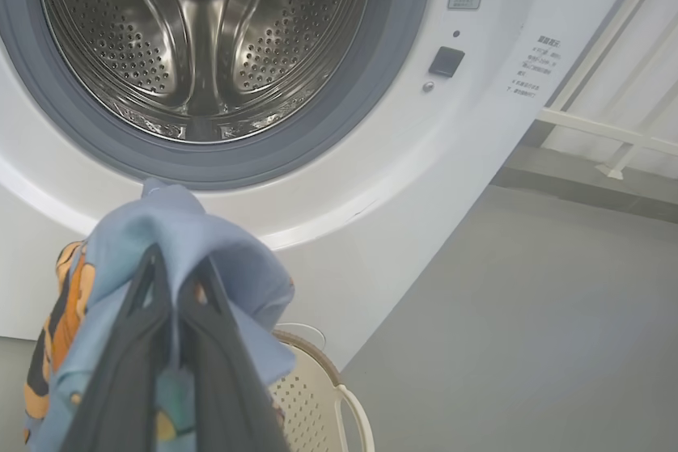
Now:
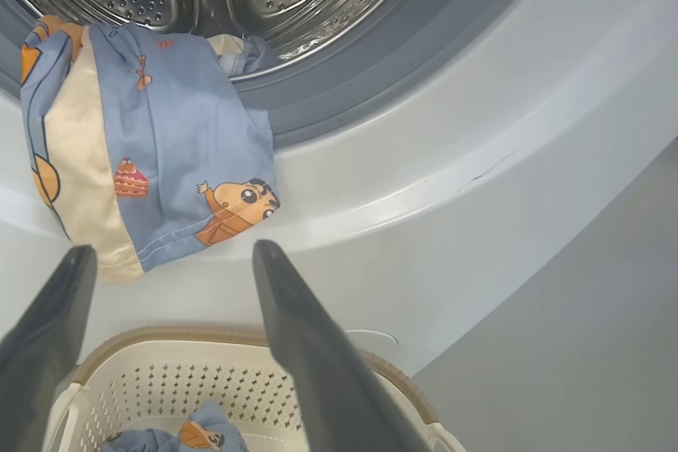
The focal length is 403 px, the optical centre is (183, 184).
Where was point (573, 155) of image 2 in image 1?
[415, 203]
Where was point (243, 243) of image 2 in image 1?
hidden
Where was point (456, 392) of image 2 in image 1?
[375, 388]
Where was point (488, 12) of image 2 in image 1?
[352, 119]
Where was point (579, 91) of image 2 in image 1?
[412, 165]
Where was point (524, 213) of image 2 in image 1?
[393, 239]
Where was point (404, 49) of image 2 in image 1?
[308, 135]
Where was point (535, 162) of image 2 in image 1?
[392, 205]
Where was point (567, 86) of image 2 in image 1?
[405, 162]
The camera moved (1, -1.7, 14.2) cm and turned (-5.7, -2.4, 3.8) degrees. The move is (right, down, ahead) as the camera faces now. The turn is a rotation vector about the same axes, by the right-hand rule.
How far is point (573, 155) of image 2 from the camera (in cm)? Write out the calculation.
In image 1: (415, 203)
Lens distortion: too large to triangulate
Estimated depth ~ 21.8 cm
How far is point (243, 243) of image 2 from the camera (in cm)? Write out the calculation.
In image 1: hidden, so can't triangulate
Estimated depth ~ 28.2 cm
